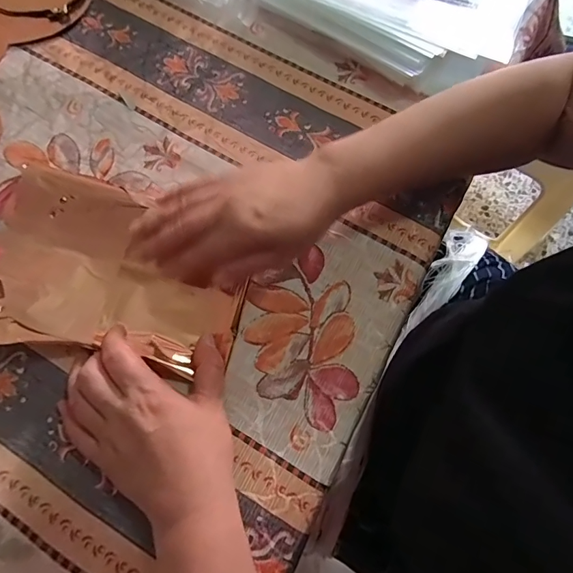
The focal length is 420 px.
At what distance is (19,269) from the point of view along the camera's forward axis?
0.348 m

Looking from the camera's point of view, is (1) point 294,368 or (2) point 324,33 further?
(2) point 324,33

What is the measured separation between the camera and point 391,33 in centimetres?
37.0

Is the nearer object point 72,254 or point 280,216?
point 280,216

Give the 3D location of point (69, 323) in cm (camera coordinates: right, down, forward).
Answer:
(-16.4, 2.7, 33.1)

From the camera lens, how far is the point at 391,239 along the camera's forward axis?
356 millimetres

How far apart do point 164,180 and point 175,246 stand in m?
0.103

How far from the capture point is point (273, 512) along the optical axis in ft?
1.026

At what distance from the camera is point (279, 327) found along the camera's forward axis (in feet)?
1.127

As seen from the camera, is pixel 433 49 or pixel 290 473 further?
pixel 433 49

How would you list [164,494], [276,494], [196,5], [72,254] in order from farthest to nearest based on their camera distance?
1. [196,5]
2. [72,254]
3. [276,494]
4. [164,494]

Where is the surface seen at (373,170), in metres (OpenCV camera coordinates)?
(0.065, -0.087, 0.300)

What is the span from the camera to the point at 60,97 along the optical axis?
397 millimetres

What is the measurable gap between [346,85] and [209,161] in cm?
15.5

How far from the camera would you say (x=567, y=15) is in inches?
48.50

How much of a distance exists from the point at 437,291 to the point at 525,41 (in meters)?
0.291

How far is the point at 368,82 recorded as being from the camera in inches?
15.32

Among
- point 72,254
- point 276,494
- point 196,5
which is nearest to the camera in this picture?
point 276,494

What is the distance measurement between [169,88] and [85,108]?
0.081 meters

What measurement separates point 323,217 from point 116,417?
7.62 inches

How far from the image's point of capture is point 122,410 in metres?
0.290

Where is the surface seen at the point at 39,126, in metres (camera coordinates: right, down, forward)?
(-0.232, -0.152, 0.392)

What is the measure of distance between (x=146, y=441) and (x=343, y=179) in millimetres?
219
